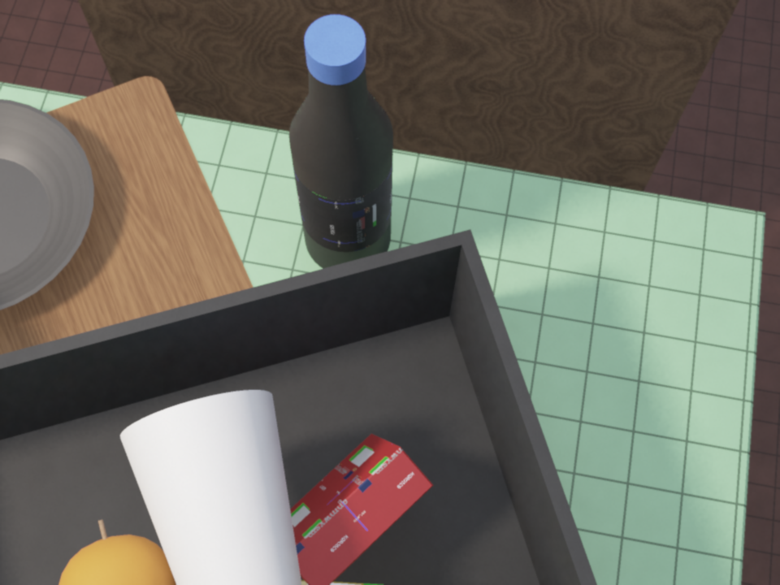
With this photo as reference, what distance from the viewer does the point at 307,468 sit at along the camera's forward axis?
26.69 inches

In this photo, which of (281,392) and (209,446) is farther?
(281,392)

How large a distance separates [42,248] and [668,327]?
42.8 cm

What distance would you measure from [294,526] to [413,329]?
0.540 feet

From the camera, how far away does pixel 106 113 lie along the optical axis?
77.6cm

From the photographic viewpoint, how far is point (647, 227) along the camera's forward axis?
746 mm

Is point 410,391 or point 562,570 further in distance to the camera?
point 410,391

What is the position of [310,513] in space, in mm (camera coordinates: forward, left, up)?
(613, 45, -127)

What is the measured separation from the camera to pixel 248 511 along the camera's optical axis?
535 millimetres

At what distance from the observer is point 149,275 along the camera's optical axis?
729 mm

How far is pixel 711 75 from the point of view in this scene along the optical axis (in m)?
1.854

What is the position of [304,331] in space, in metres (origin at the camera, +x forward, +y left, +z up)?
(0.662, 0.053, -0.024)

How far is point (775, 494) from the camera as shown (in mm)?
1586

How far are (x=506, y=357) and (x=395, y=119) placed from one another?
785 mm

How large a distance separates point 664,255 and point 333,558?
1.044ft

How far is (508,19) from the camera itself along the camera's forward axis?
1.101 metres

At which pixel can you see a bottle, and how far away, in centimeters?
(341, 149), 58.5 centimeters
